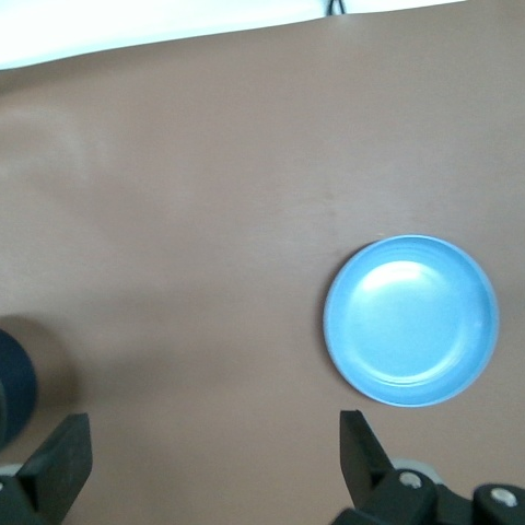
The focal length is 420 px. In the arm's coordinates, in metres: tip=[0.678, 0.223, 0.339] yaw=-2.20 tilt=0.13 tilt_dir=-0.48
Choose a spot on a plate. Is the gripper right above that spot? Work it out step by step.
Plate: at (411, 311)
Spot straight below the gripper: (237, 317)
Gap right in the picture ≈ 0.204 m
Gap up in the picture ≈ 0.005 m
Picture right, in the arm's axes = (cos(yaw), sin(yaw)) = (cos(-2.20), sin(-2.20)) = (-0.589, -0.808)
Picture up, in the arm's axes = (-sin(yaw), cos(yaw)) = (0.808, -0.589)
Move = gap right * picture right + gap up * picture up = 0.204 * (-0.589, -0.808) + 0.005 * (0.808, -0.589) = (-0.116, -0.168) m
Target = tip + move = (0.678, 0.223) + (-0.116, -0.168) = (0.562, 0.055) m
Distance to move = sqrt((-0.116)^2 + (-0.168)^2) = 0.204 m
Lined up (within 0.02 m)? 0.204 >= 0.02, so no
